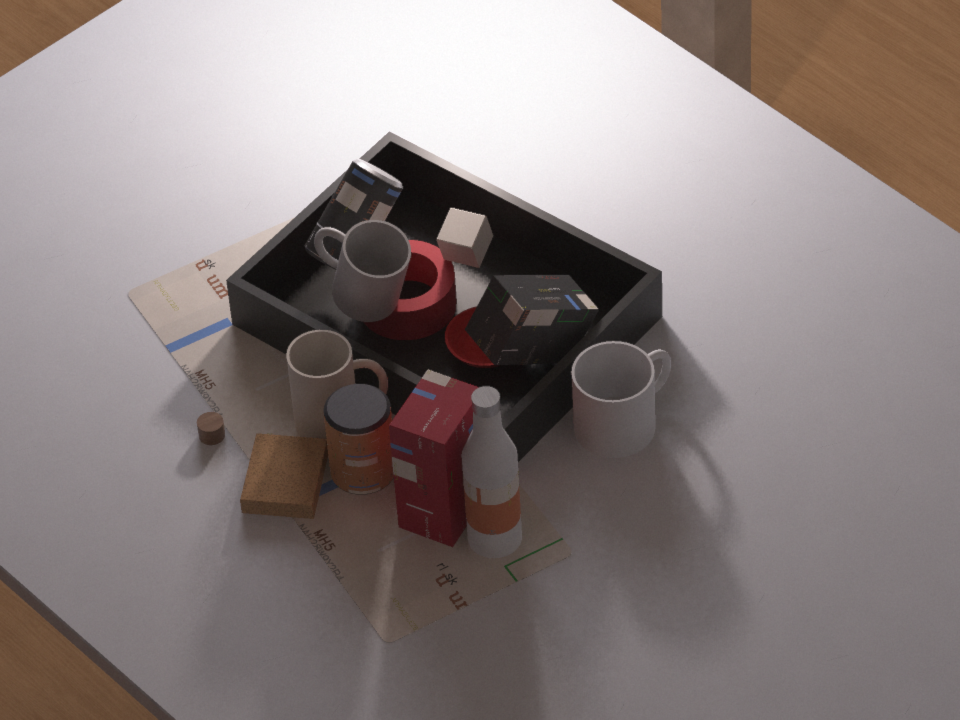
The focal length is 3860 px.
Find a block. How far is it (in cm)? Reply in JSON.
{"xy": [464, 237], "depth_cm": 443.2}
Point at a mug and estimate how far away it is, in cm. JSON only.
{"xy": [616, 397], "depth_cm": 438.3}
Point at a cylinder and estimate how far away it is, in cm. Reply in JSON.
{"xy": [211, 428], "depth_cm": 435.3}
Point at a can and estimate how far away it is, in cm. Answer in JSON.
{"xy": [355, 204], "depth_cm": 442.7}
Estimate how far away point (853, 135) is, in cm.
584.3
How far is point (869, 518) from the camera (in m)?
4.250
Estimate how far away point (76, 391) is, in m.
4.432
